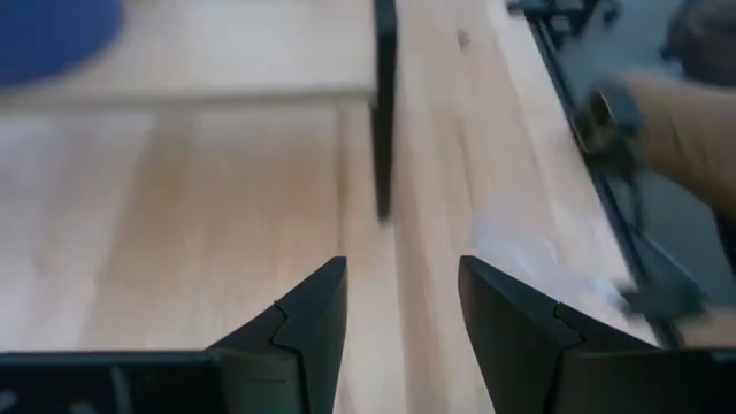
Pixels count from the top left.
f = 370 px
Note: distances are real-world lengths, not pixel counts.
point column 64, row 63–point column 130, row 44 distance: 1.3 inches.
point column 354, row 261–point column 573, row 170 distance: 8.6 inches.
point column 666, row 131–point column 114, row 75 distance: 30.9 inches.
